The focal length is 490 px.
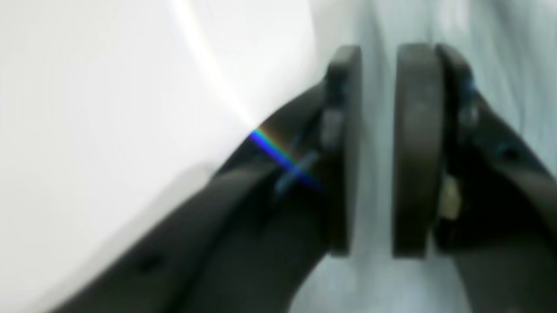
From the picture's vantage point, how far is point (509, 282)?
0.074 m

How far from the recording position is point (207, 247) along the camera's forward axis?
69 mm

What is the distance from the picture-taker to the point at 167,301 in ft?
0.201

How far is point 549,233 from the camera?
2.44 inches

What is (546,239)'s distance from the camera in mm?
62

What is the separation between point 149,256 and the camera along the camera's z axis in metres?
0.070

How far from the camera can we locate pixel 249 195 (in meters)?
0.079

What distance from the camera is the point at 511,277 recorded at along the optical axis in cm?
7.3
